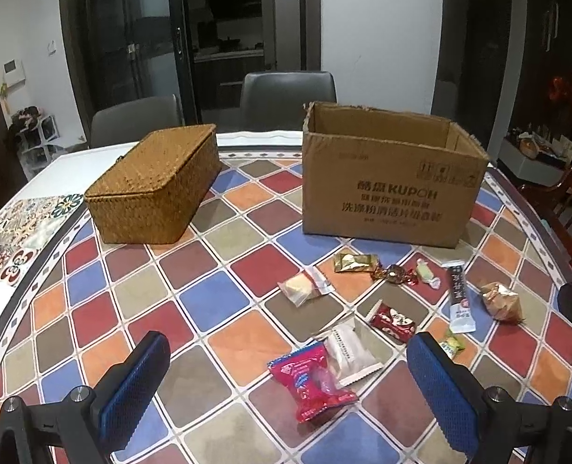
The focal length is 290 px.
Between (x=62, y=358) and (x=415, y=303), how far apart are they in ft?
1.444

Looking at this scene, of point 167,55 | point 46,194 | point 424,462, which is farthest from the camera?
point 167,55

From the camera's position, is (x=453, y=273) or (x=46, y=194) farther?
(x=46, y=194)

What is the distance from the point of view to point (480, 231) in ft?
1.334

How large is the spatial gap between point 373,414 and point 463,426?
0.193 m

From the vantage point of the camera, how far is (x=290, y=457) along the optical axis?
0.614 ft

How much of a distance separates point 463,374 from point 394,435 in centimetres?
18.7

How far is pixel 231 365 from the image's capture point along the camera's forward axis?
259mm

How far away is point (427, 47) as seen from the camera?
1.080 meters

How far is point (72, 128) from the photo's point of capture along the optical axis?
152.8 centimetres

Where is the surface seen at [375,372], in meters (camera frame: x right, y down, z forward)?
(0.088, 0.137, 0.246)

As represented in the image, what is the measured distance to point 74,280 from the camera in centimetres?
34.8

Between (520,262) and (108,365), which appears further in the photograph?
(520,262)

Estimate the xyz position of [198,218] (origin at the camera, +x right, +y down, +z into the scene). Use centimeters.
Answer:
(-14.0, -2.3, 44.8)

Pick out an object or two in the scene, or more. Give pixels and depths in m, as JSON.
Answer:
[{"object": "basket", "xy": [152, 187], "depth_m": 0.348}]

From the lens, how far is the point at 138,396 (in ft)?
0.242

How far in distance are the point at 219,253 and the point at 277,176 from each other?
8.78 inches

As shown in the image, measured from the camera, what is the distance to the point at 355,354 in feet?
0.797
